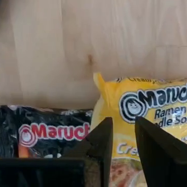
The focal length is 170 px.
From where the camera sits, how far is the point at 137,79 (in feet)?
0.415

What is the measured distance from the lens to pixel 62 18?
0.526ft

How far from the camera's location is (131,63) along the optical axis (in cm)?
17.0

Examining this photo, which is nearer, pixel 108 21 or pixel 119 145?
pixel 119 145

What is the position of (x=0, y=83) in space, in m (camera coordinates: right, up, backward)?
(-0.094, 0.010, -0.177)

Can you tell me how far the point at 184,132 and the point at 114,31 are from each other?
0.113 m

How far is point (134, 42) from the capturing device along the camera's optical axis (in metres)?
0.165

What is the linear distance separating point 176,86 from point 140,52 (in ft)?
0.181

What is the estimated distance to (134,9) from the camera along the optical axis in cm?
15.7

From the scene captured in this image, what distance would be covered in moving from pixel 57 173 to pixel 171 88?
11.9 centimetres

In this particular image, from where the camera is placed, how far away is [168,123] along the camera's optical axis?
130 mm

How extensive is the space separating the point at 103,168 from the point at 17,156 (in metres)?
0.137

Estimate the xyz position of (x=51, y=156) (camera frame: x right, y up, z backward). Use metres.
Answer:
(-0.040, -0.060, -0.163)

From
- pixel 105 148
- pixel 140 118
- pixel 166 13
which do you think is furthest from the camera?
pixel 166 13

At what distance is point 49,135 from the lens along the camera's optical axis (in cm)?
16.0

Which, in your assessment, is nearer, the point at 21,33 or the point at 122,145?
the point at 122,145

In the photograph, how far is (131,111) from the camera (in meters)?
0.115
